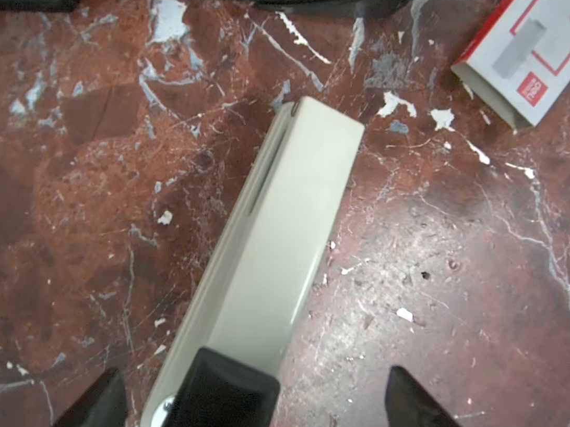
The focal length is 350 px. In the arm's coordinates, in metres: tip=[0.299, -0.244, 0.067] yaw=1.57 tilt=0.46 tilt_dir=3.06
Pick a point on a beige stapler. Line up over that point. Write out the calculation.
Beige stapler: at (277, 228)
Spot straight below the gripper: (252, 386)
Offset right in the picture ≈ 0.008 m
Offset up in the picture ≈ 0.038 m
Picture right, in the arm's axes = (cos(yaw), sin(yaw)) = (cos(1.57), sin(1.57)) = (0.001, 1.000)
Picture up, in the arm's axes = (-sin(yaw), cos(yaw)) = (-1.000, 0.001)
Move = offset right · picture right + offset up · picture up = 0.008 · (0.001, 1.000) + 0.038 · (-1.000, 0.001) = (-0.038, 0.008) m
New position = tip + move = (0.299, -0.244) + (-0.038, 0.008) = (0.261, -0.236) m
Distance to move = √((-0.038)² + 0.008²) = 0.039 m
Lined up to begin with (within 0.02 m)? 0.039 ≥ 0.02, so no
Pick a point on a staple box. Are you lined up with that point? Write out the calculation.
Staple box: at (542, 33)
Spot straight below the gripper: (252, 386)
Offset right in the picture ≈ 0.122 m
Offset up in the picture ≈ 0.110 m
Picture right, in the arm's axes = (cos(yaw), sin(yaw)) = (cos(1.57), sin(1.57)) = (0.001, 1.000)
Picture up, in the arm's axes = (-sin(yaw), cos(yaw)) = (-1.000, 0.001)
Move = offset right · picture right + offset up · picture up = 0.122 · (0.001, 1.000) + 0.110 · (-1.000, 0.001) = (-0.110, 0.122) m
New position = tip + move = (0.299, -0.244) + (-0.110, 0.122) = (0.189, -0.122) m
Distance to move = √((-0.110)² + 0.122²) = 0.164 m
Lined up (within 0.02 m)? 0.164 ≥ 0.02, so no
